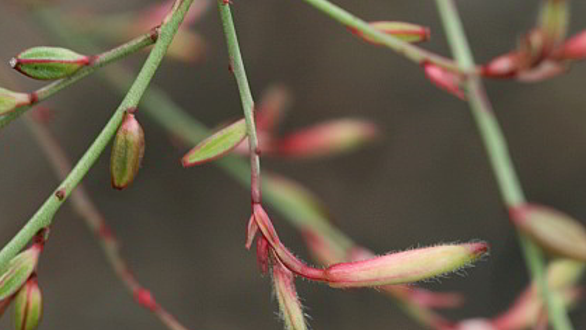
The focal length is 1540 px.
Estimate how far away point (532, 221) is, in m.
0.164
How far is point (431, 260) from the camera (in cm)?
11.8
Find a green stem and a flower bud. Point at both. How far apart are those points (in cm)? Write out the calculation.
Green stem: at (240, 79), depth ≈ 12.2 cm
Flower bud: at (404, 266), depth ≈ 11.9 cm
Offset across the image ≈ 1.9 cm
Depth offset = 12.2 − 11.9 = 0.3 cm
Distance = √(offset across the image² + depth offset²) = √(1.9² + 0.3²) = 1.9 cm
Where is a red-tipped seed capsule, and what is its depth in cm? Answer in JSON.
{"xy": [126, 152], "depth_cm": 12.2}
